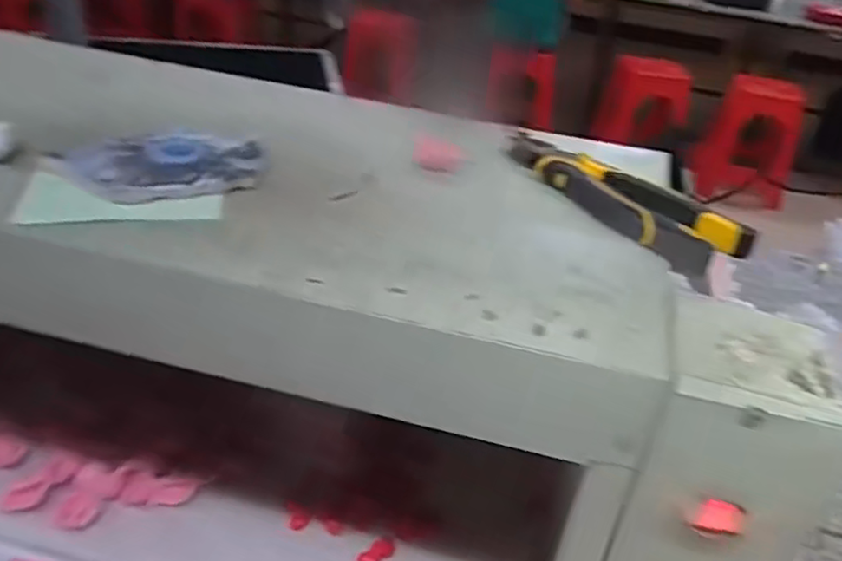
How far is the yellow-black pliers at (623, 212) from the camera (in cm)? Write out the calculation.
Edge pixels: (513, 141), (744, 259)
Real size parallel to the image plane: about 16.0 cm
Size in the image = sqrt((744 - 513)^2 + (259 - 141)^2) = 259 px
Focal length: about 670 px
Distance = focal length * real size / size in the image = 670 * 16.0 / 259 = 41.4 cm
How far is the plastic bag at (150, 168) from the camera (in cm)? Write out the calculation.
Edge pixels: (63, 173), (264, 151)
Real size parallel to the image plane: about 11.6 cm
Size in the image = sqrt((264 - 63)^2 + (173 - 151)^2) = 202 px
Distance = focal length * real size / size in the image = 670 * 11.6 / 202 = 38.5 cm
